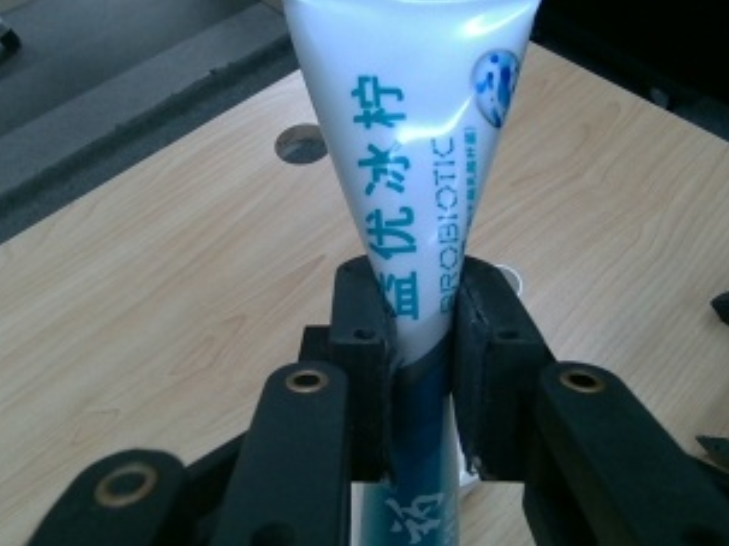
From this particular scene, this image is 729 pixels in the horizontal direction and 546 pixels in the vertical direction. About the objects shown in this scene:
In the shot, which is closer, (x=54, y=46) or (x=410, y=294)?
(x=410, y=294)

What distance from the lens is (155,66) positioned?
4.834 feet

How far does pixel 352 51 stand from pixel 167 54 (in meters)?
1.654

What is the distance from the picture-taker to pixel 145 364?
344 mm

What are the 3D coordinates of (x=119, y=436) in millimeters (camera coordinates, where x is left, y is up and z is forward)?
(151, -101, 320)

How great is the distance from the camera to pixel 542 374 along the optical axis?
7.3 cm

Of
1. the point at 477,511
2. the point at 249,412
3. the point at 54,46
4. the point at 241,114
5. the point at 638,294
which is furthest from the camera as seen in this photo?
the point at 54,46

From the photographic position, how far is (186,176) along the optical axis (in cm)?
43.3

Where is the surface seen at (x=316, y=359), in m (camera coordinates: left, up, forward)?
(0.008, -0.014, 0.084)

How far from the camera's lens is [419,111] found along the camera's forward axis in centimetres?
7.5

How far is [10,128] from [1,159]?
0.115m

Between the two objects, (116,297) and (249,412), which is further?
(116,297)

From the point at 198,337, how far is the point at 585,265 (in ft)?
0.892

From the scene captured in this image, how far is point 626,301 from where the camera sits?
0.349 metres

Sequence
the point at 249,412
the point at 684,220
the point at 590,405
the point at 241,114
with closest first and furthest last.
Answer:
the point at 590,405 < the point at 249,412 < the point at 684,220 < the point at 241,114

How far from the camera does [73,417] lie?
1.075ft

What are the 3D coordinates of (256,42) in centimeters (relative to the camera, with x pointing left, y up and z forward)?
(31.4, 67.2, 150.6)

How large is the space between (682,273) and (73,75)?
163.2 cm

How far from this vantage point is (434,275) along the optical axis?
0.086 m

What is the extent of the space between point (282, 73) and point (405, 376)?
1.492 m

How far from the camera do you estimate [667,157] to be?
0.414m

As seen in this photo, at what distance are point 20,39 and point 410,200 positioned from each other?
6.483 feet
